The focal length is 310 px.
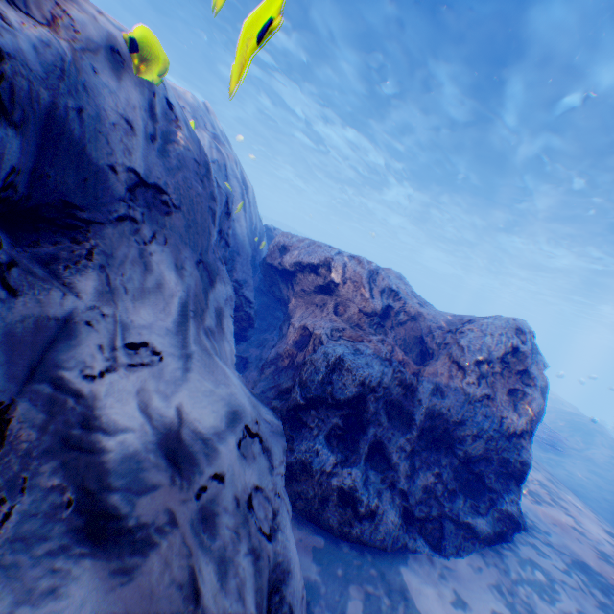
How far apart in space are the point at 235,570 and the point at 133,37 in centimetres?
394

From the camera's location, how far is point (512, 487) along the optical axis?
415 cm

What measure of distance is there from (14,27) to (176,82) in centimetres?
3319

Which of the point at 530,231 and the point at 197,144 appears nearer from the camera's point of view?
the point at 197,144

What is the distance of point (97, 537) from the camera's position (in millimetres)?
1369

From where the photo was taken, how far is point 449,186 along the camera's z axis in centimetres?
2302

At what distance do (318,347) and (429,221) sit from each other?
33186mm

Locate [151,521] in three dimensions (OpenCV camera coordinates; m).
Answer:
(-0.75, 1.03, 1.48)

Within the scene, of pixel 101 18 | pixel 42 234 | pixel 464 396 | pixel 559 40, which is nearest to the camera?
pixel 42 234

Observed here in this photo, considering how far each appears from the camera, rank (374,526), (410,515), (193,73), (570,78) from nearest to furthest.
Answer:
(374,526) → (410,515) → (570,78) → (193,73)

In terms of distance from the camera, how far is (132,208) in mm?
2557

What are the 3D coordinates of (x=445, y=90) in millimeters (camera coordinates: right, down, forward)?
(6287, -9811, 13922)

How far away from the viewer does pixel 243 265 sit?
6.30 m

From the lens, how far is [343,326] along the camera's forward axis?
16.3 feet

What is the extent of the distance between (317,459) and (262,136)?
3367 cm

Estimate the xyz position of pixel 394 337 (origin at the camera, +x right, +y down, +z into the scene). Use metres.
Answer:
(1.65, 0.57, 5.77)

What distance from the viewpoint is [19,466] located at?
1.44 metres

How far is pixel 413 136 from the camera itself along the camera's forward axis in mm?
18688

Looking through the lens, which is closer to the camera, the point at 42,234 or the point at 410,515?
the point at 42,234

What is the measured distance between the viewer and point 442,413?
417cm

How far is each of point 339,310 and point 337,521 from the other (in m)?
3.05

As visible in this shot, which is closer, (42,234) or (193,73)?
(42,234)

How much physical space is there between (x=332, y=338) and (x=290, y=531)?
2.56 m
